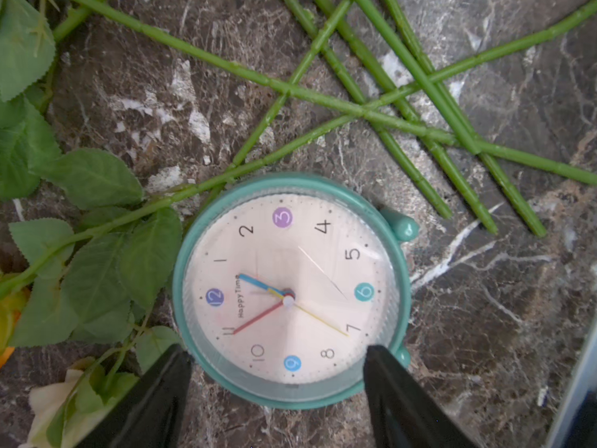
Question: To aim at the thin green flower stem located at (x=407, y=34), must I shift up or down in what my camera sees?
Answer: up

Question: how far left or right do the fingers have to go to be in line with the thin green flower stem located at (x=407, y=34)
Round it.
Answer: right by 7 centimeters

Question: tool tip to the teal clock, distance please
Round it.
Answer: roughly 4 centimeters

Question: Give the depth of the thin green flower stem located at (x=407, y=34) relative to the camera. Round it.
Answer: roughly 14 centimeters

